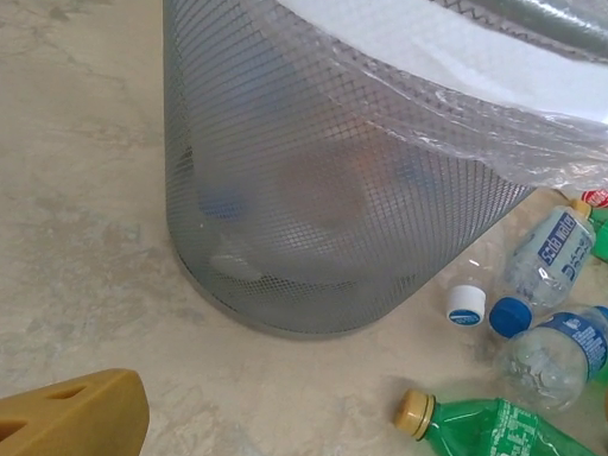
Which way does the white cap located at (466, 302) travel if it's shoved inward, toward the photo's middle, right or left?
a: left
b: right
a: left

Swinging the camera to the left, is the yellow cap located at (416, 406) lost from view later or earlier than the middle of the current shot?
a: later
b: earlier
b: earlier

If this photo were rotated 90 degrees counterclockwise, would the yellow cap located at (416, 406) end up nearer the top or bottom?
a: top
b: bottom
a: top

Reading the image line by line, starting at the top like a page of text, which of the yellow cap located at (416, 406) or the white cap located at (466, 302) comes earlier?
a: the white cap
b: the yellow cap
a: the white cap

